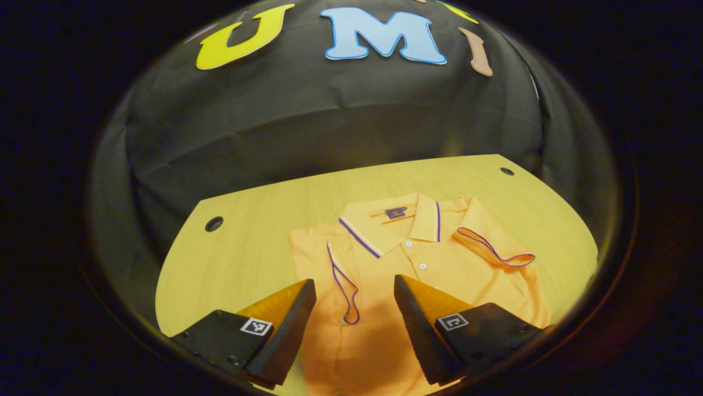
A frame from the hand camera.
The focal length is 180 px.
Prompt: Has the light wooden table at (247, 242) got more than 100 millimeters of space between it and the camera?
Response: Yes

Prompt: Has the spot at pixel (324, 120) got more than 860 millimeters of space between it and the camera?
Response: No

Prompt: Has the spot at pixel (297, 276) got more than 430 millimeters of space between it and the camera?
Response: No

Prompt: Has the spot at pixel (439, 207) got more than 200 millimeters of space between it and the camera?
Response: Yes

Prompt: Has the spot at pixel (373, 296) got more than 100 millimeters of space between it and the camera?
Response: Yes

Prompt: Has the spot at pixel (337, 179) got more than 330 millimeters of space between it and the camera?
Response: Yes

